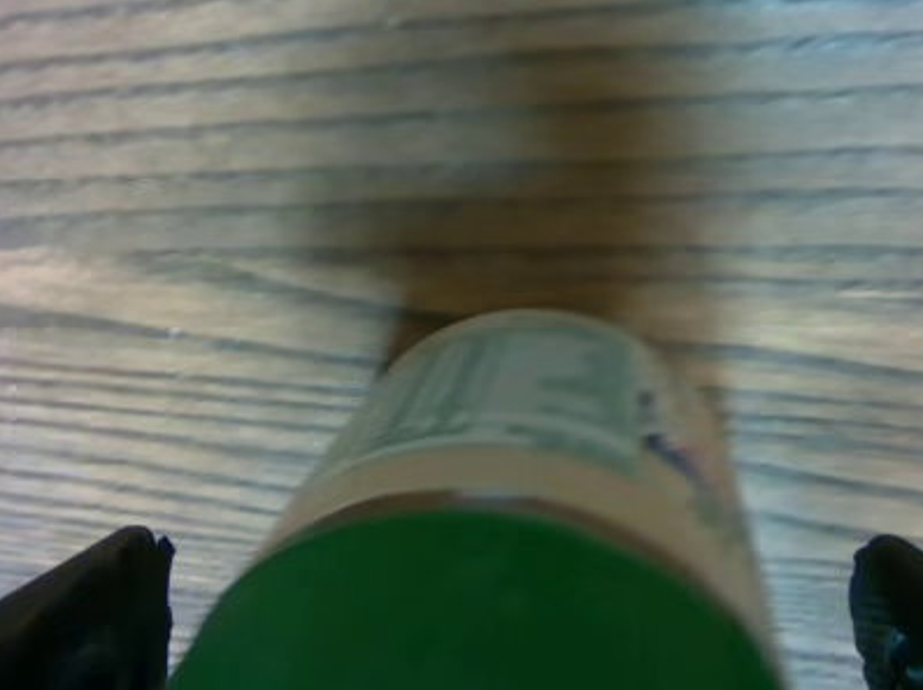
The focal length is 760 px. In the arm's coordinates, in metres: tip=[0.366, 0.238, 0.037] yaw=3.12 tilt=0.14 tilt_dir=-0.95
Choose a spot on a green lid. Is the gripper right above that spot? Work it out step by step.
Green lid: at (431, 614)
Going straight down, the gripper lands at: (550, 416)
Error right in the picture ≈ -0.005 m
Error up in the picture ≈ 0.019 m, ignoring height (the point only appears below the landing spot because of the viewpoint)
Picture right, in the arm's axes = (cos(yaw), sin(yaw)) = (cos(3.12), sin(3.12)) = (-1.000, 0.022)
Picture up, in the arm's axes = (-sin(yaw), cos(yaw)) = (-0.022, -1.000)
Move = error right · picture right + error up · picture up = -0.005 · (-1.000, 0.022) + 0.019 · (-0.022, -1.000) = (0.005, -0.019) m
Target = tip + move = (0.366, 0.238) + (0.005, -0.019) = (0.371, 0.219) m
Distance to move = √(0.005² + (-0.019)²) = 0.01965 m
Lined up (within 0.02 m)? 0.01965 < 0.02, so yes
